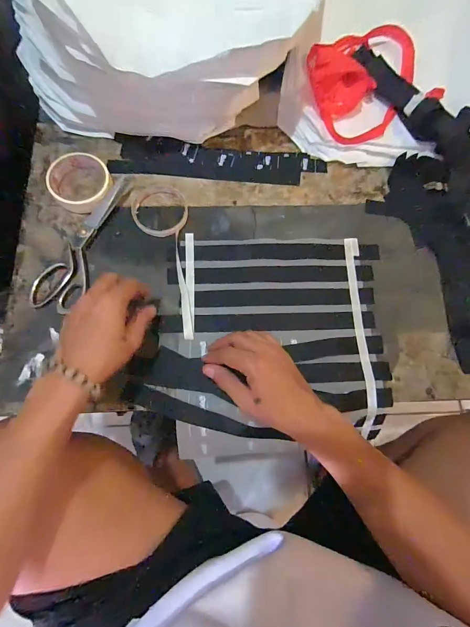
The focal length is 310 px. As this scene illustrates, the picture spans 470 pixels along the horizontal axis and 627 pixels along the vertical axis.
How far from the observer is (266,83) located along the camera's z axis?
52.6 cm

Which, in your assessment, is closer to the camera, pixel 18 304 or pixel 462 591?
pixel 462 591

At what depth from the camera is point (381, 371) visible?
0.41 metres

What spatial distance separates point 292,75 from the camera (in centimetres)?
50.9

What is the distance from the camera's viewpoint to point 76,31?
0.37 meters

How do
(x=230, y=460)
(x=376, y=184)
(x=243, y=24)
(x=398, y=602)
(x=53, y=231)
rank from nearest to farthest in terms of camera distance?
(x=398, y=602) → (x=243, y=24) → (x=53, y=231) → (x=376, y=184) → (x=230, y=460)

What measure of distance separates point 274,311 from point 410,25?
1.916 feet

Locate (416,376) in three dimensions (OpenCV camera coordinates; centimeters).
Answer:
(24.3, 8.4, 41.3)

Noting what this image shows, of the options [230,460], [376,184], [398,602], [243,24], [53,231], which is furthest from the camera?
[230,460]

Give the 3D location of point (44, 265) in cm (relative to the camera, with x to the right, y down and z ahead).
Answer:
(-27.3, -6.9, 44.3)

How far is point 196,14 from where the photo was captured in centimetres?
38.8

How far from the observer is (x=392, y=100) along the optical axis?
513 millimetres

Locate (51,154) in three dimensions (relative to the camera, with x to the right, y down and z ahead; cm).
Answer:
(-29.2, -25.3, 49.1)

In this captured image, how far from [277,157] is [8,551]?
1.964ft

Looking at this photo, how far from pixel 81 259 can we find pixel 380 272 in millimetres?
438

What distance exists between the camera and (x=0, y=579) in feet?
0.91

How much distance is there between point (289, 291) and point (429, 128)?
1.142 ft

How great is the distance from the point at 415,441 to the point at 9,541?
50.3 cm

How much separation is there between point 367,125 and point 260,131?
17.4 centimetres

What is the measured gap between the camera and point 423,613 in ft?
0.83

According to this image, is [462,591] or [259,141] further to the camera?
[259,141]

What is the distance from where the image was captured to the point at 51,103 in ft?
1.59

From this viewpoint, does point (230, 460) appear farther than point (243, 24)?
Yes
